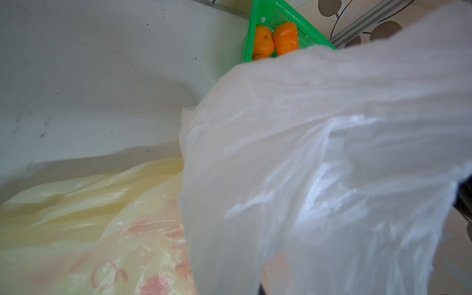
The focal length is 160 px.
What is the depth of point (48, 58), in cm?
23.5
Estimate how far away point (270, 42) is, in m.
0.392
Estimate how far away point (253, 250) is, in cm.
10.3
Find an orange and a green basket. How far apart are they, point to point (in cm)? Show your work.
Orange: pixel (286, 33), depth ≈ 38.4 cm
Green basket: pixel (271, 12), depth ≈ 37.6 cm
Gap in the image plane ≈ 5.3 cm
Depth gap = 38.4 - 37.6 = 0.8 cm
Distance = √(gap in the image plane² + depth gap²) = √(5.3² + 0.8²) = 5.4 cm
